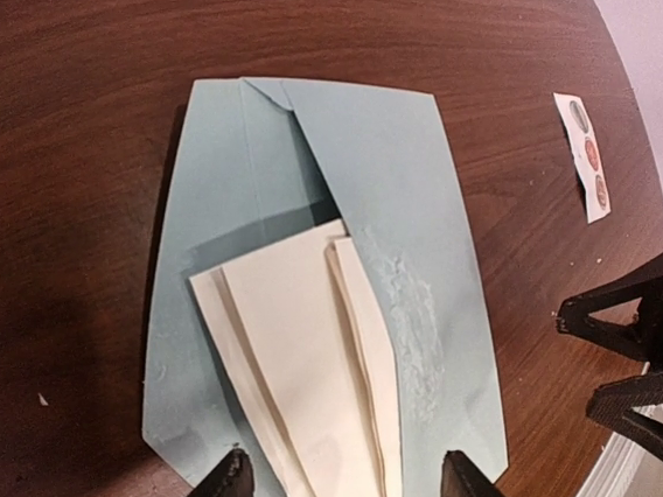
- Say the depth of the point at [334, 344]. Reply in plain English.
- From the viewpoint of this photo, the point at [334, 344] is 13.5 centimetres away.
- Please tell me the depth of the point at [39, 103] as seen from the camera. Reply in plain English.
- The depth at the point at [39, 103] is 10.3 centimetres.
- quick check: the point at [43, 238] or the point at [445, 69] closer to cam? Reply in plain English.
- Depth-wise, of the point at [43, 238] and the point at [445, 69], the nearer is the point at [43, 238].
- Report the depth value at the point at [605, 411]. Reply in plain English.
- The point at [605, 411] lies at roughly 11.7 centimetres from the camera.
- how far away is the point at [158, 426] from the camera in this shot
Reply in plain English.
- From the lens, the point at [158, 426] is about 11.3 centimetres away.
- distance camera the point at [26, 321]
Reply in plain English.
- The estimated depth of the point at [26, 321] from the camera is 9.7 centimetres.
